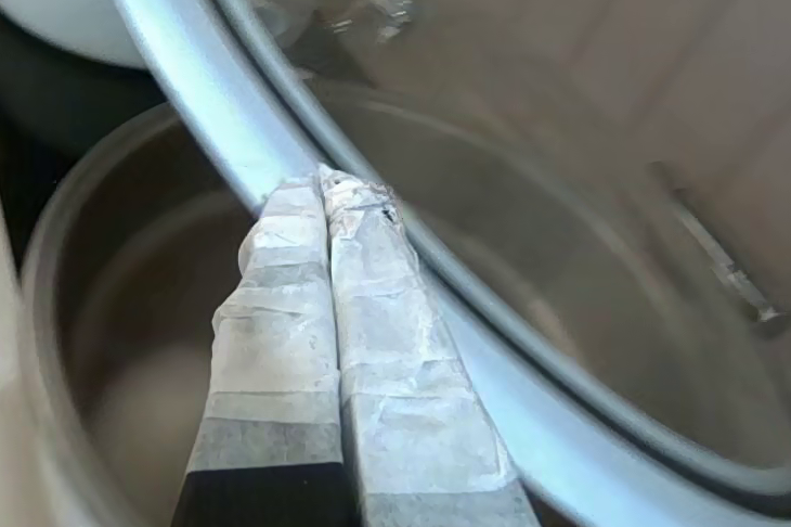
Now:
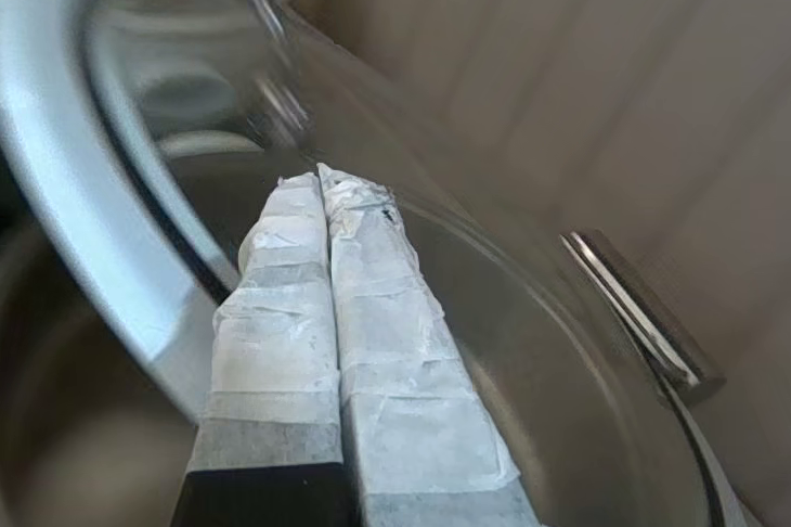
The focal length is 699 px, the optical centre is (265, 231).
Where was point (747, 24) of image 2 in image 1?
out of view
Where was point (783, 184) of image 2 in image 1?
out of view
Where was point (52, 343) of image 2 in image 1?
[112, 271]
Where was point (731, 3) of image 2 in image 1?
out of view
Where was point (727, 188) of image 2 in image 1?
out of view
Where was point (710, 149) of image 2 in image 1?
out of view
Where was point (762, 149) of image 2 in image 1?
out of view
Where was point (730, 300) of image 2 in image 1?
out of view
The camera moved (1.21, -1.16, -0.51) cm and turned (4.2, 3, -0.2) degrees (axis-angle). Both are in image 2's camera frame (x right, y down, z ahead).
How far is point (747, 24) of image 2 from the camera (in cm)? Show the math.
In image 1: out of view, so can't triangulate
Depth: about 39.6 cm
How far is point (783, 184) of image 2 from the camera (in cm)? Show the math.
In image 1: out of view, so can't triangulate
Depth: about 38.8 cm
